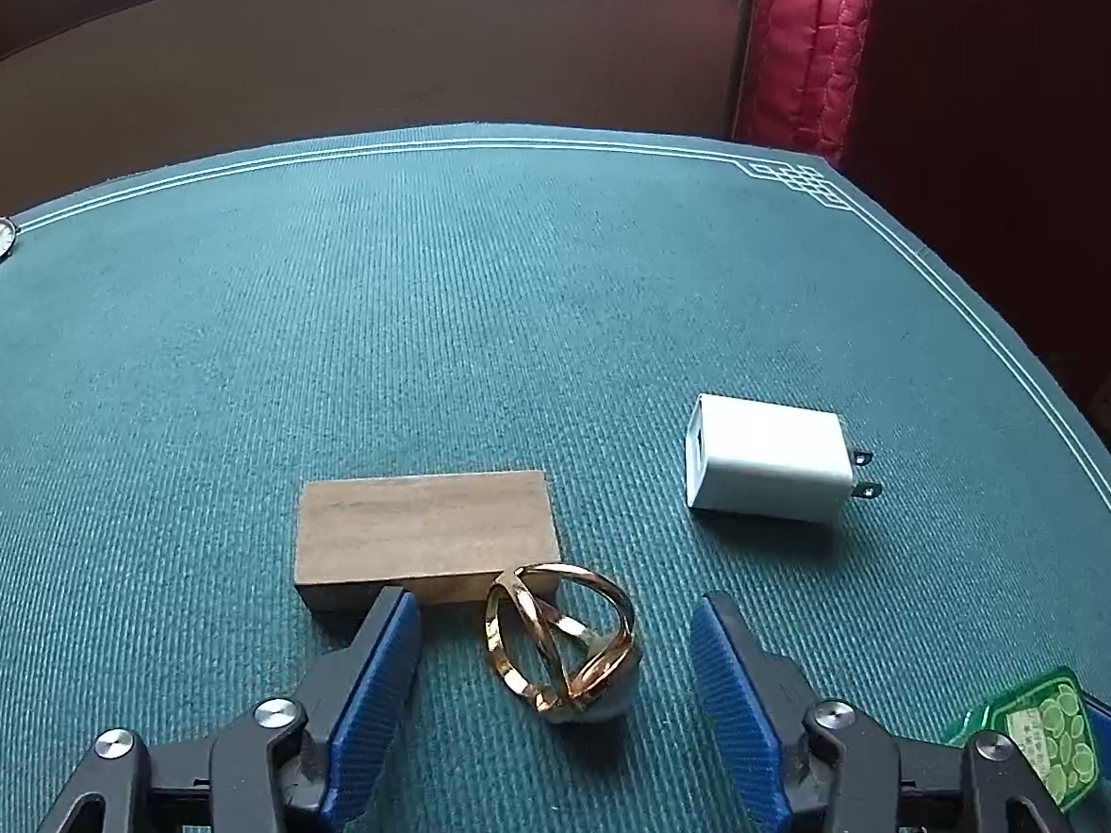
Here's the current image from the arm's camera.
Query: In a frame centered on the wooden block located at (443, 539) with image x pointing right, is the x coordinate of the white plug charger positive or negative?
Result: positive
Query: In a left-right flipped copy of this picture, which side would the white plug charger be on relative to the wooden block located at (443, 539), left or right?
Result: left
